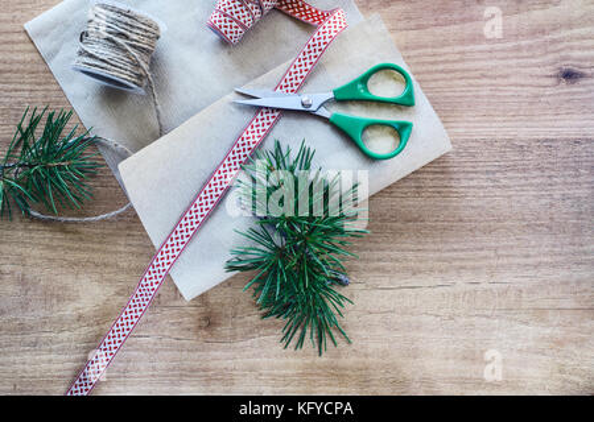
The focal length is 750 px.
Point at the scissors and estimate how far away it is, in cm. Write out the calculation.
Position in the image: (345, 95)
Edge pixels: (235, 90), (412, 124)
Span in the image = sqrt((412 - 235)**2 + (124 - 90)**2) = 180 px
Real span ~ 13.6 cm
Depth = focal length * real span / span in the image = 750 * 13.6 / 180 = 56.7 cm
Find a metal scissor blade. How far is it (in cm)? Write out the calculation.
Position in the image: (292, 102)
Edge pixels: (235, 102), (333, 96)
Span in the image = sqrt((333 - 235)**2 + (102 - 96)**2) = 98 px
Real span ~ 7.4 cm
Depth = focal length * real span / span in the image = 750 * 7.4 / 98 = 56.6 cm
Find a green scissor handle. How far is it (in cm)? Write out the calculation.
Position in the image: (364, 92)
Edge pixels: (334, 90), (412, 86)
Span in the image = sqrt((412 - 334)**2 + (90 - 86)**2) = 78 px
Real span ~ 5.9 cm
Depth = focal length * real span / span in the image = 750 * 5.9 / 78 = 56.7 cm
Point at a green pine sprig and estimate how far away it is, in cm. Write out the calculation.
Position in the image: (297, 247)
Edge pixels: (276, 141), (318, 352)
Span in the image = sqrt((318 - 276)**2 + (352 - 141)**2) = 215 px
Real span ~ 15.3 cm
Depth = focal length * real span / span in the image = 750 * 15.3 / 215 = 53.4 cm
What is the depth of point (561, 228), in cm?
61.1
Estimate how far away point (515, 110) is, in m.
0.606
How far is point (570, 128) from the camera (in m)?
0.607
